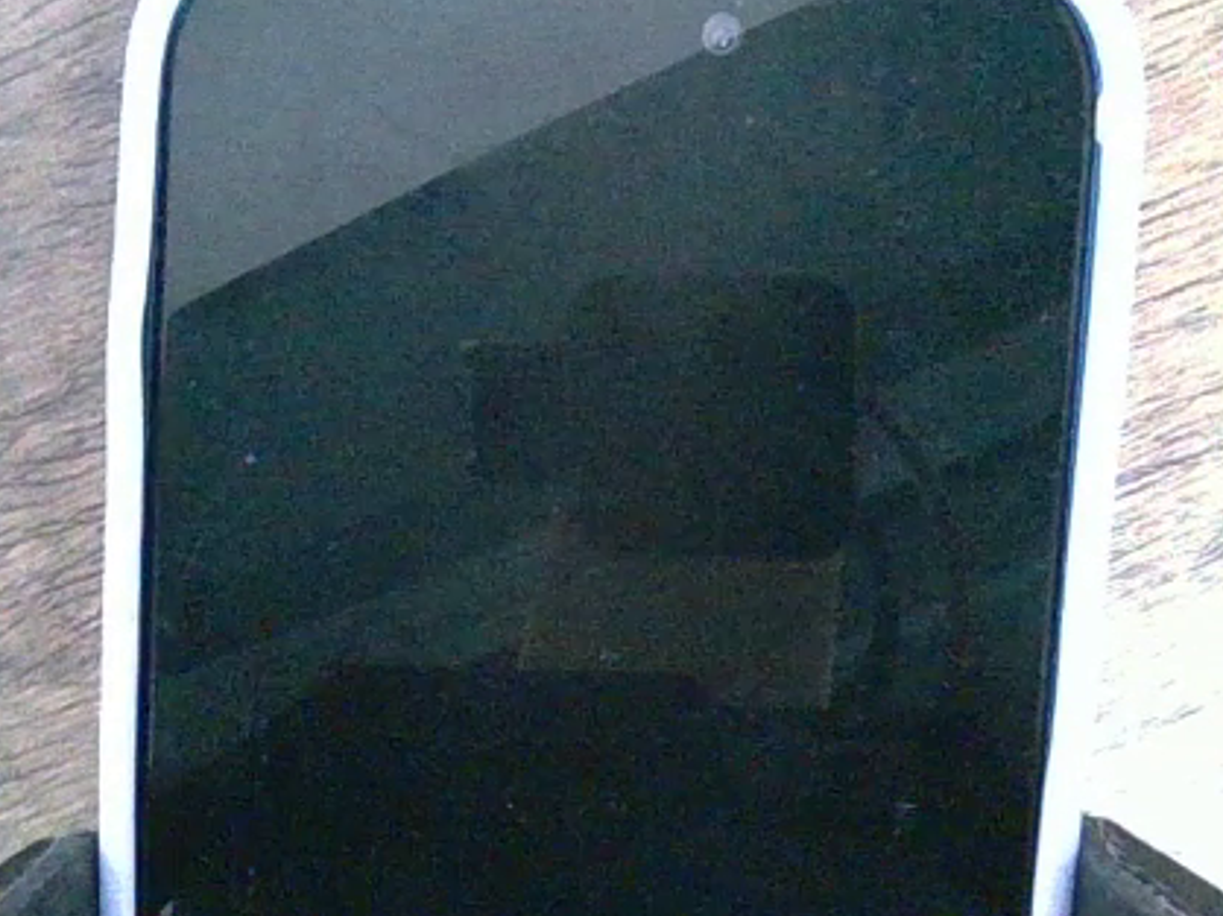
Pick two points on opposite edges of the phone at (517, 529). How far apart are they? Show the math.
True size ≈ 7.6 cm
Edge pixels: (109, 522), (1106, 540)
Apparent size = sqrt((1106 - 109)^2 + (540 - 522)^2) = 997 px
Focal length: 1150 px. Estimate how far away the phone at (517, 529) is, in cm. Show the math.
Distance = focal length * true size / apparent size = 1150 * 7.6 / 997 = 8.8 cm
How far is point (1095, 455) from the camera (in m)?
0.085
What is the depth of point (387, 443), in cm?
8.7
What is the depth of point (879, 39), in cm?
8.2
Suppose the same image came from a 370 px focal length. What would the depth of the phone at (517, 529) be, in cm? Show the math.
Distance = focal length * true size / apparent size = 370 * 7.6 / 997 = 2.8 cm
